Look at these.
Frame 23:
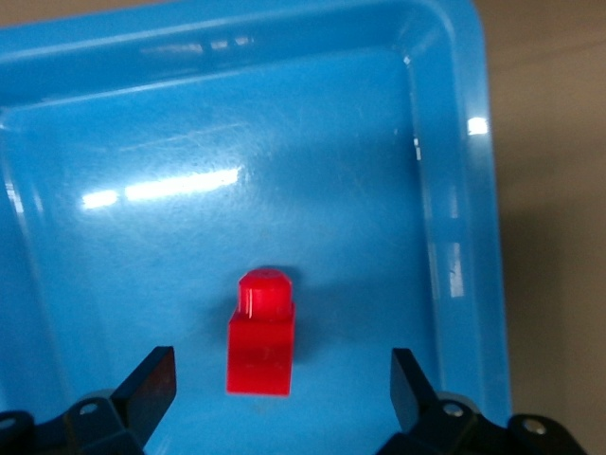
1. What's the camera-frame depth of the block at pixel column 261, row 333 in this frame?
About 17.4 cm
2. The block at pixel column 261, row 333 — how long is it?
About 6.0 cm
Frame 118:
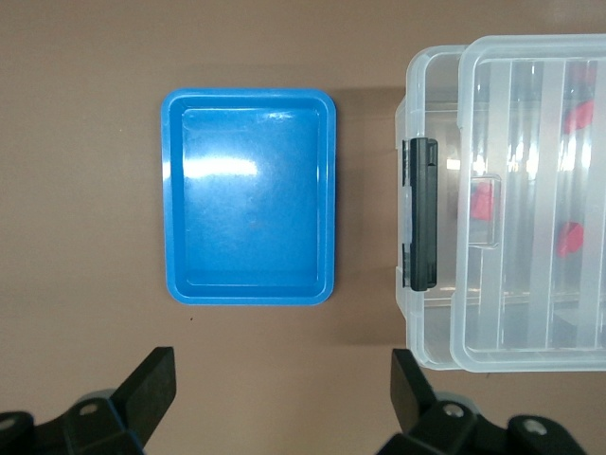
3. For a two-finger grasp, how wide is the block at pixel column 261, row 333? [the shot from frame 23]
About 3.1 cm
